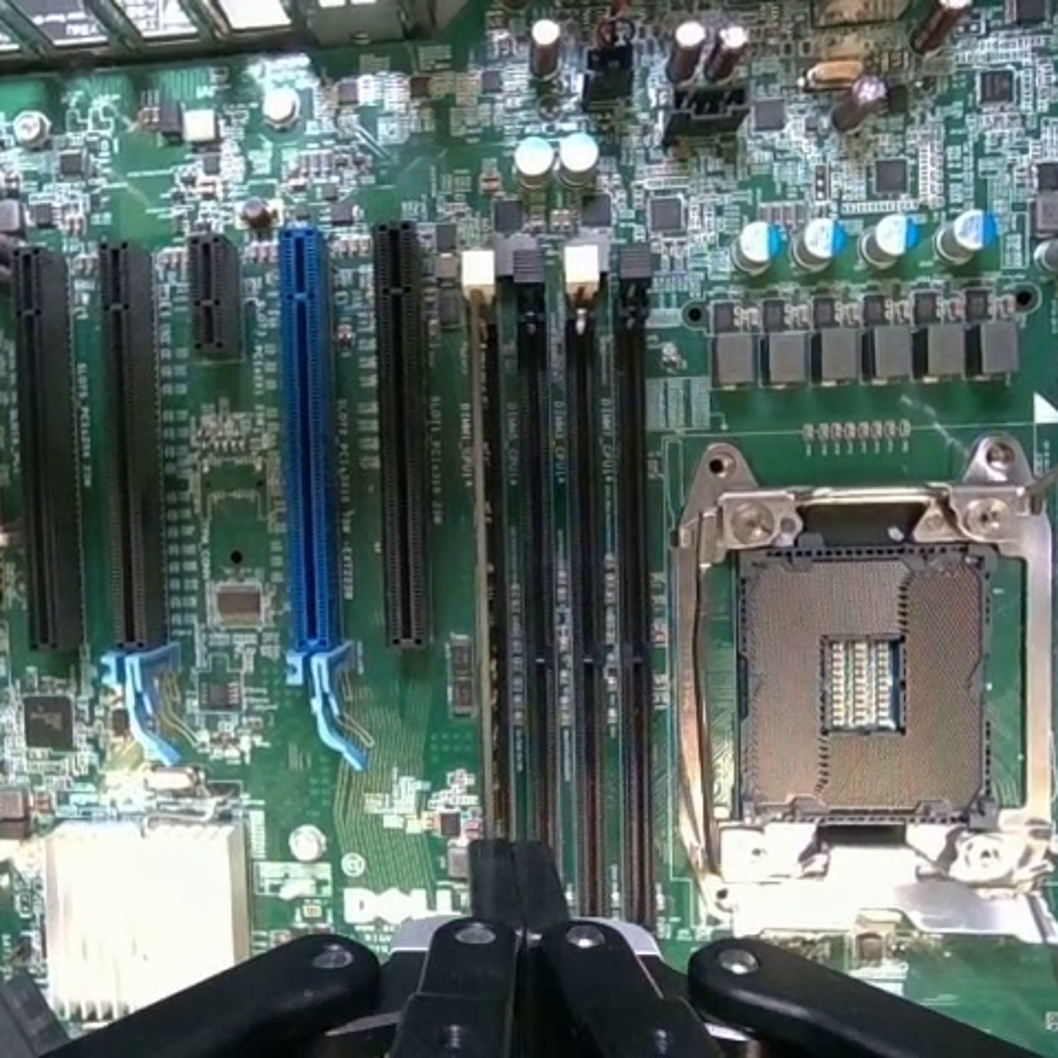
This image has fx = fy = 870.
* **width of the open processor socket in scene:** 7.7 cm
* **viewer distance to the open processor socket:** 18.4 cm
